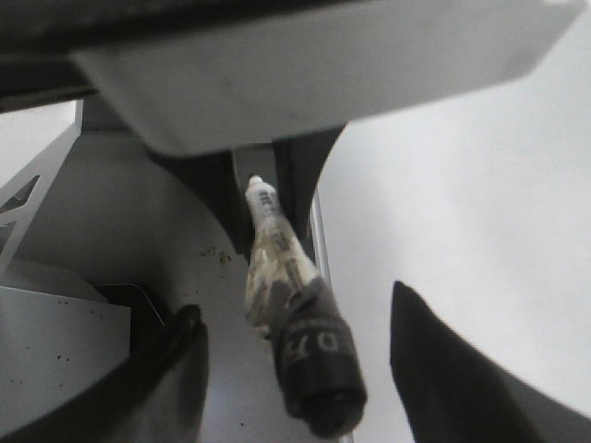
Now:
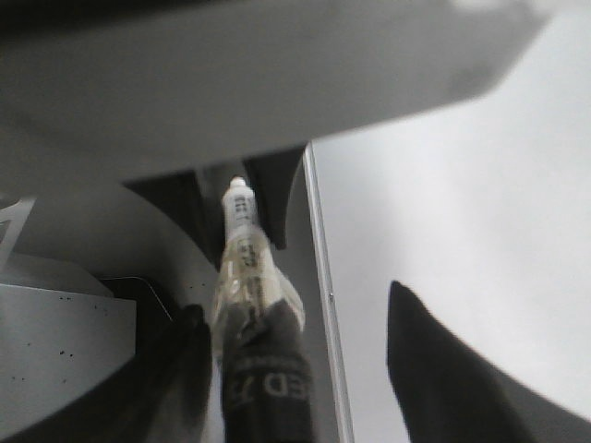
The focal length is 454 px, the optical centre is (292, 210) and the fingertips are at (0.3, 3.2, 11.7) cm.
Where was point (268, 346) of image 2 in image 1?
[317, 310]
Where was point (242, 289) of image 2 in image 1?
[280, 268]
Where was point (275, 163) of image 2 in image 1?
[309, 154]
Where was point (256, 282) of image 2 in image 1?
[292, 262]
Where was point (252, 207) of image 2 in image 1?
[276, 200]
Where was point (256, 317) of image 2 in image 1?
[299, 289]
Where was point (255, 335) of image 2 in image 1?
[302, 303]
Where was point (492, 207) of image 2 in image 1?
[487, 211]
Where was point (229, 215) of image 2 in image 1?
[255, 208]
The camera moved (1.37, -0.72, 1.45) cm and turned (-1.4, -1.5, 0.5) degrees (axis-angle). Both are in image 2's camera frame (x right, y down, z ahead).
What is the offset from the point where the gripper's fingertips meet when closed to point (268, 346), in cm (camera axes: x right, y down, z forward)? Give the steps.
In image 1: (317, 310)
Lens distortion: small
With the camera's turn undone = (317, 310) rotated by (1.4, 1.5, -0.5) degrees = (330, 298)
Parallax in x = 330 − 268 = 62 px
Pixels from centre = 330 − 292 = 38 px
Depth = (focal length × move right − pixels from centre × move ahead) / parallax = (454 × 1.37 − 38 × 1.45) / 62 = (621.98 − 55.1) / 62 = 566.88 / 62 = 9.1 cm
Right of the camera = (x − centre x) × depth / focal length = (268 − 292) × 9.1 / 454 = -0.5 cm
Down from the camera = (y − centre y) × depth / focal length = (346 − 210) × 9.1 / 454 = 2.7 cm
Offset = (right, down, depth) − fingertips = (-0.5, 2.7, 9.1) − (0.3, 3.2, 11.7) = (-0.8, -0.5, -2.6) cm
Between the fingers? maybe
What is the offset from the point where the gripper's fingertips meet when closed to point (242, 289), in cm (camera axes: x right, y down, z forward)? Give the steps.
In image 1: (280, 268)
Lens distortion: small
With the camera's turn undone = (280, 268) rotated by (1.4, 1.5, -0.5) degrees = (292, 257)
Parallax in x = 292 − 242 = 50 px
Pixels from centre = 292 − 292 = 0 px
Depth = (focal length × move right − pixels from centre × move ahead) / parallax = (454 × 1.37 − 0 × 1.45) / 50 = (621.98 − 0) / 50 = 621.98 / 50 = 12.4 cm
Right of the camera = (x − centre x) × depth / focal length = (242 − 292) × 12.4 / 454 = -1.4 cm
Down from the camera = (y − centre y) × depth / focal length = (289 − 210) × 12.4 / 454 = 2.2 cm
Offset = (right, down, depth) − fingertips = (-1.4, 2.2, 12.4) − (0.3, 3.2, 11.7) = (-1.7, -1.0, 0.7) cm
Between the fingers? maybe
